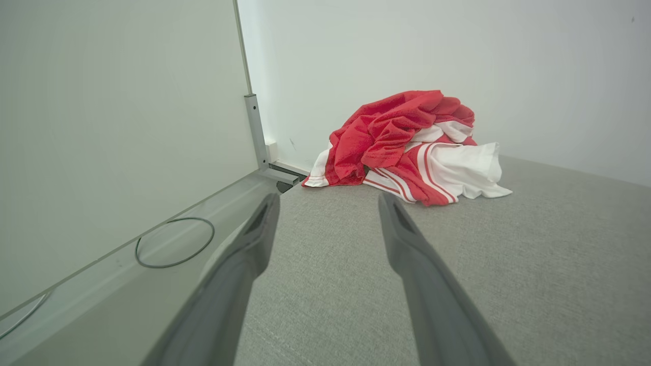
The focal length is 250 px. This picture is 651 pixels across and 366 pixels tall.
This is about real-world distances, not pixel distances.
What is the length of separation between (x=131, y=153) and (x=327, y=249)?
0.649 meters

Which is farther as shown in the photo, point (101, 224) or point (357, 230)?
point (101, 224)

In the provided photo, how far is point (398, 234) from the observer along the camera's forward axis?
85 millimetres

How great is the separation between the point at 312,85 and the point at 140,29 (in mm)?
482

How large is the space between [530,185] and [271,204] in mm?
395

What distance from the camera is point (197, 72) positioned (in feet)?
2.329

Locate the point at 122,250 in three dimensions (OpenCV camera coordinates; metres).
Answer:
(-0.588, 0.163, 0.688)

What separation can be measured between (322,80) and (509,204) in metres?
0.669

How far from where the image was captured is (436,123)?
35.6cm

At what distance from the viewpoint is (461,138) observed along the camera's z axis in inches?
14.08

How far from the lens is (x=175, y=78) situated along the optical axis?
0.666 meters

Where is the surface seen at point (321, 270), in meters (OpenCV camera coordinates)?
(-0.004, 0.079, 0.254)

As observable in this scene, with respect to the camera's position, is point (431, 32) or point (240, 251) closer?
point (240, 251)

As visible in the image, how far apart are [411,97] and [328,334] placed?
31.7 cm

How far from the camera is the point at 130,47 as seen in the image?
1.842ft

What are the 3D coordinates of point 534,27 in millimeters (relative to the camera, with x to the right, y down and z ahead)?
(426, -342, 469)

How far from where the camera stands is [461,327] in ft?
0.190

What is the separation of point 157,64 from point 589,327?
904 mm

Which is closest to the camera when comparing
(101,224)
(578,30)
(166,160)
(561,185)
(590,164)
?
(561,185)

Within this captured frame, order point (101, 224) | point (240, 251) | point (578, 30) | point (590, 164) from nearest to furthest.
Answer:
point (240, 251), point (578, 30), point (590, 164), point (101, 224)

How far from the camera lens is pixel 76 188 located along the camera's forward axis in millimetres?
553

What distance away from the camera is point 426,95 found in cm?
32.5

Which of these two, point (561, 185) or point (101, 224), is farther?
point (101, 224)
